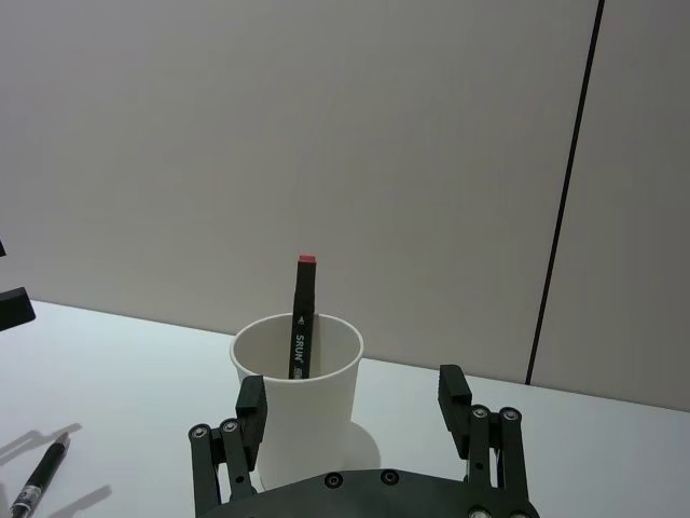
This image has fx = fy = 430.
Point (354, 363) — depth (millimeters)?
Approximately 271 mm.
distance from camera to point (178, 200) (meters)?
Approximately 0.462 m.
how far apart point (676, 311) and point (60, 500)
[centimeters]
Approximately 50.8 cm.
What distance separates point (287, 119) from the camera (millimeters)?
Approximately 403 mm.
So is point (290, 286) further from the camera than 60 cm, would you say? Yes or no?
No.
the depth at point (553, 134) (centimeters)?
Approximately 34.9 cm.
